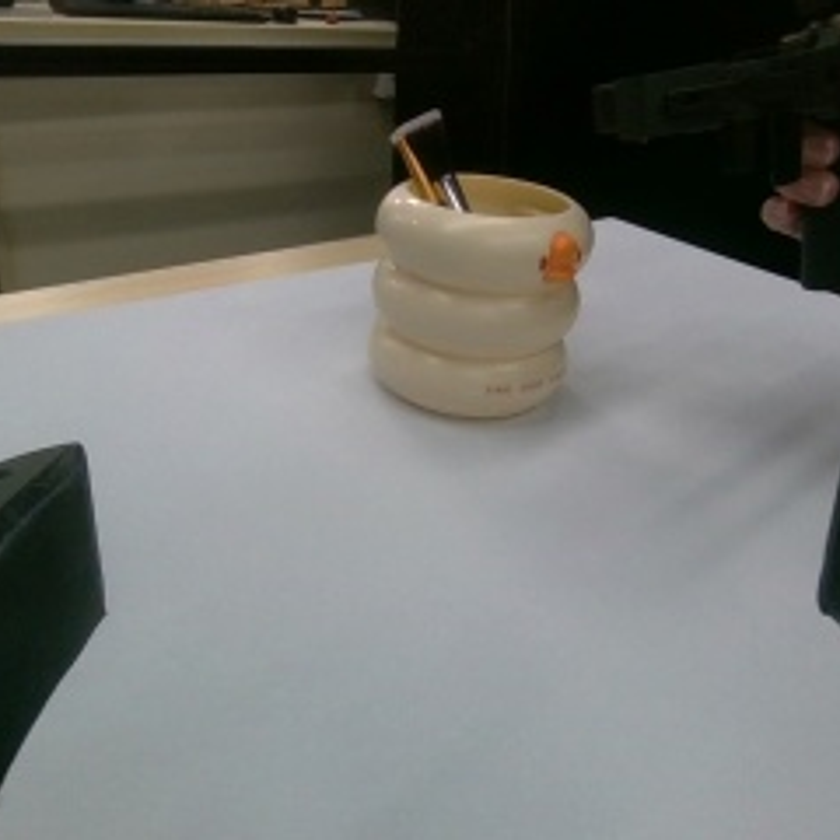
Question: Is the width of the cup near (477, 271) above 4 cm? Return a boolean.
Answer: True

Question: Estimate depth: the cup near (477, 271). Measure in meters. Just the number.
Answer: 0.325

